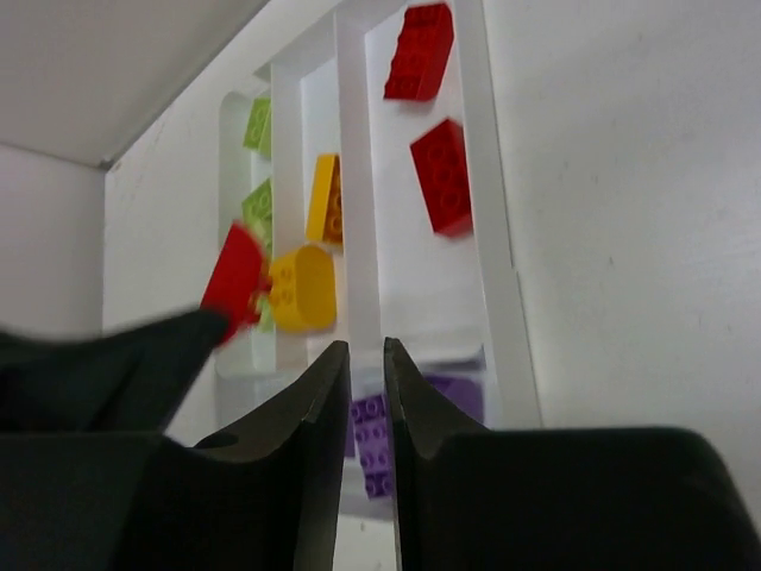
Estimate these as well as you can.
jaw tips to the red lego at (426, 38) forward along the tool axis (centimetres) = 23.1
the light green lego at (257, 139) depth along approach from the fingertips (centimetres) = 28.8
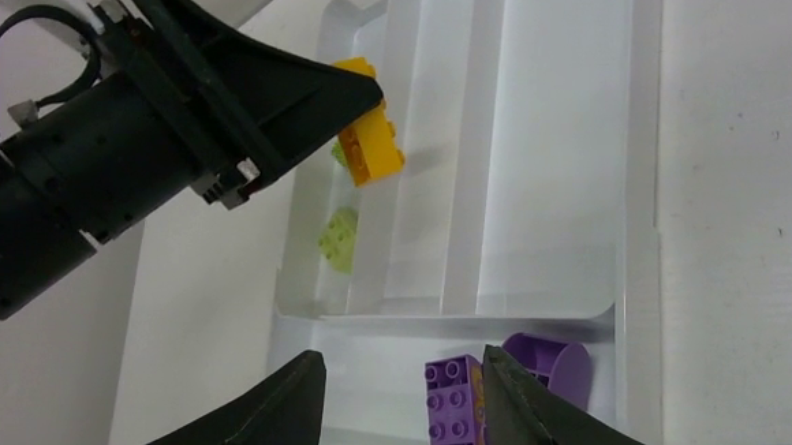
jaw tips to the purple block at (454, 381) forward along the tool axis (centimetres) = 7.4
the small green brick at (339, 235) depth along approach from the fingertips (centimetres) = 19.9
